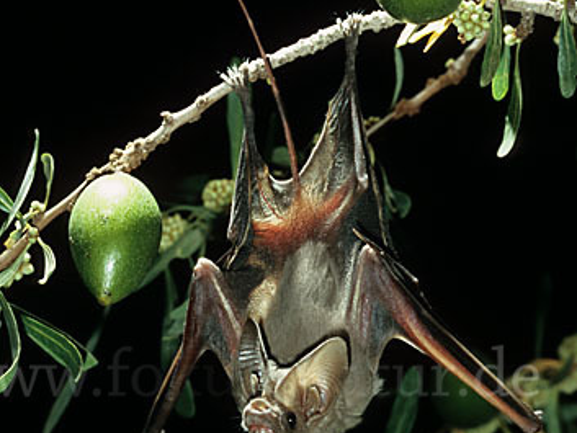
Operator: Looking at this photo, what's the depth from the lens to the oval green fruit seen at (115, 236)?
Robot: approx. 18.0 inches
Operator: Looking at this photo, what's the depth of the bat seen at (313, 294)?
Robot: approx. 18.9 inches
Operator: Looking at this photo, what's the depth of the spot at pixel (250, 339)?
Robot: approx. 18.8 inches
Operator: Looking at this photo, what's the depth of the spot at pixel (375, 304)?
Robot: approx. 18.8 inches
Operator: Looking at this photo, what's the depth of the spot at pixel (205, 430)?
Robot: approx. 24.2 inches
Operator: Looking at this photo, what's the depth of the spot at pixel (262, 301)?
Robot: approx. 19.2 inches
